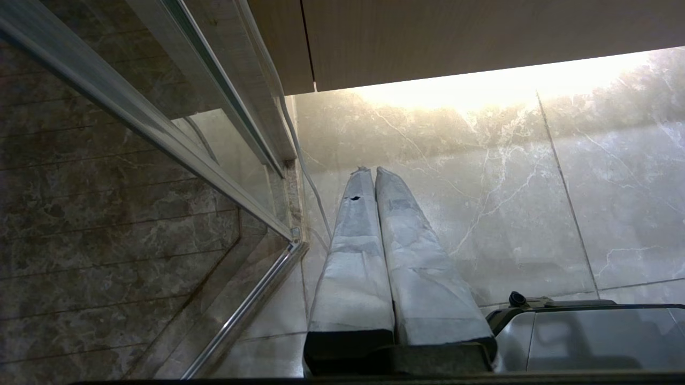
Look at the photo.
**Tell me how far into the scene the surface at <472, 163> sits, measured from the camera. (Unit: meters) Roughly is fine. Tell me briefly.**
The estimated depth of the surface at <472, 163> from the camera is 0.75 m.

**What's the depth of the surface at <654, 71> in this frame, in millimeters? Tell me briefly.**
The distance between the lens and the surface at <654, 71> is 793 mm.

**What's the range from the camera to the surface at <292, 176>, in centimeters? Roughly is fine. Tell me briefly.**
The distance from the camera to the surface at <292, 176> is 71 cm.

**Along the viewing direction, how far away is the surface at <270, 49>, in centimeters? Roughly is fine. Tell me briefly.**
The depth of the surface at <270, 49> is 45 cm.

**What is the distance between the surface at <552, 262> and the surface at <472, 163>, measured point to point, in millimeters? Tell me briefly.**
Going straight from the surface at <552, 262> to the surface at <472, 163> covers 256 mm.

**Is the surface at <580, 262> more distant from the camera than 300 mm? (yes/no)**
yes

